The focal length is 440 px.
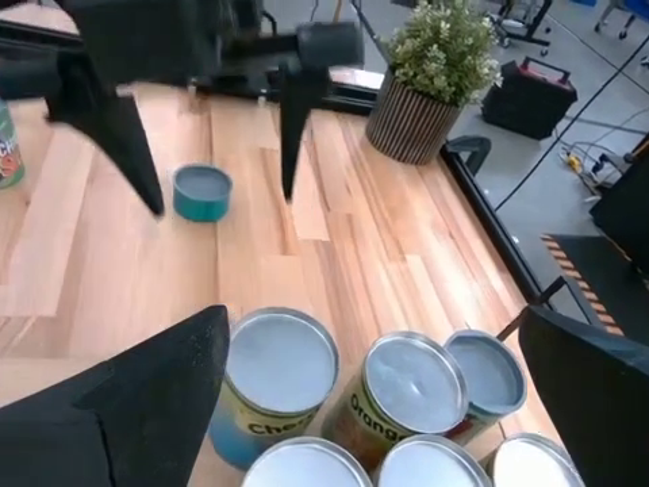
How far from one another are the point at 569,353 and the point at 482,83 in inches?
23.74

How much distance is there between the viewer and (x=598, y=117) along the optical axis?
136.71 inches

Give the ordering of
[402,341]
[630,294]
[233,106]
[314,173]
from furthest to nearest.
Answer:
[630,294] > [233,106] > [314,173] > [402,341]

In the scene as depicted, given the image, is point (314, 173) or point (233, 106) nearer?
point (314, 173)

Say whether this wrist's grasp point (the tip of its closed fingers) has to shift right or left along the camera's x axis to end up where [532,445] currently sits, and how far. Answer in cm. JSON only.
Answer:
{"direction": "right", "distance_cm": 11.1}

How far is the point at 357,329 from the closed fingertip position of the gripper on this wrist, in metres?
0.358

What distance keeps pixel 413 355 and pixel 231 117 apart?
19.74 inches

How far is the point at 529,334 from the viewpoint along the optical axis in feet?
0.335

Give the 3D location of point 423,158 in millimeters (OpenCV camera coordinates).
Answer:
(163, -138, 711)

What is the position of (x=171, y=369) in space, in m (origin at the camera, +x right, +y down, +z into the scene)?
(-0.027, 0.022, 0.078)

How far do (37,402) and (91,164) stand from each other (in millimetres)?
520

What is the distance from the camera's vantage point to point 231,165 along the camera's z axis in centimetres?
58.6

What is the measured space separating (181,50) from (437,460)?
234 mm

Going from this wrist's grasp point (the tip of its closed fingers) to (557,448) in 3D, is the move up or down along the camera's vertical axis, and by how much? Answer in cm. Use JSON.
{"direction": "down", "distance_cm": 10.6}

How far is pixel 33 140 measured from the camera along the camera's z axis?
516mm

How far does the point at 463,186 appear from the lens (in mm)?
705

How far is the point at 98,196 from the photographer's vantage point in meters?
0.485

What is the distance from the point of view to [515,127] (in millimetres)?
2962

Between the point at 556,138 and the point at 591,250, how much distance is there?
50.04 inches

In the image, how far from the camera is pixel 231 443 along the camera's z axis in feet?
0.902

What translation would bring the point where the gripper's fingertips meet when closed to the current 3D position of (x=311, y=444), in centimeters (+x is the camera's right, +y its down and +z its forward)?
(-2.1, 8.4, 11.6)

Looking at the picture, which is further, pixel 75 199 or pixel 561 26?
pixel 561 26

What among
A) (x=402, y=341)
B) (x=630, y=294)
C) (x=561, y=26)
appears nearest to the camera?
(x=402, y=341)

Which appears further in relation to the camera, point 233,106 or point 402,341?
point 233,106

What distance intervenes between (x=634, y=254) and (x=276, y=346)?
253.7 cm

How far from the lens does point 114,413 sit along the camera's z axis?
0.063 m

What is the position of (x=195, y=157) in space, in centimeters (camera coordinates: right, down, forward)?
(-16.7, -11.1, 57.6)
